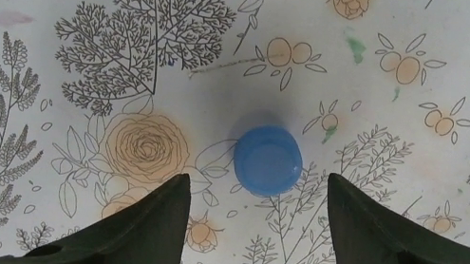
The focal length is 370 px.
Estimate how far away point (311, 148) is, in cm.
18.5
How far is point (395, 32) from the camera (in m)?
0.166
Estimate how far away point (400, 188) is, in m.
0.197
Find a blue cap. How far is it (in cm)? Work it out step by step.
Location: (268, 162)
Opposite edges: (263, 127), (272, 194)
Size in the image = √((272 − 263)² + (194 − 127)²) = 68 px
Actual size ≈ 3.2 cm
Depth = focal length × actual size ÷ size in the image = 370 × 3.2 ÷ 68 = 17.4 cm
